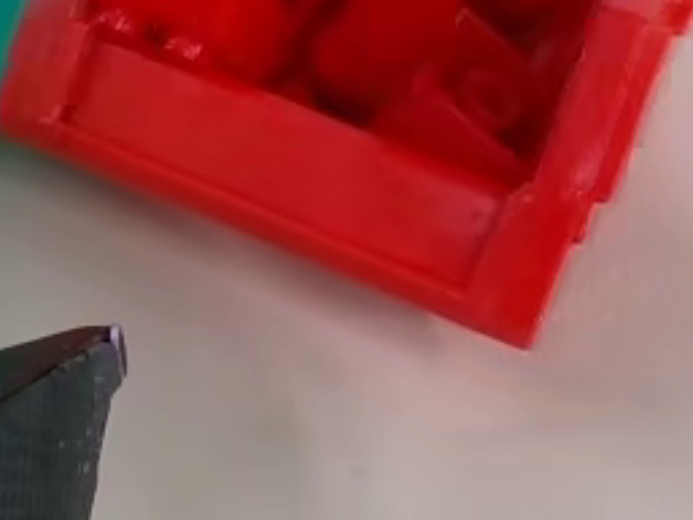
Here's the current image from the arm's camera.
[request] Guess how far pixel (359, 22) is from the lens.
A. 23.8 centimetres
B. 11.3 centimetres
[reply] A
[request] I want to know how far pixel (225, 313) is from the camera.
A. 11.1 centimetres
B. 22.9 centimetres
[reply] B
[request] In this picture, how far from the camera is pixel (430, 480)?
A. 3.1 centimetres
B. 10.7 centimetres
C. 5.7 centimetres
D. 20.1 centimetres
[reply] D
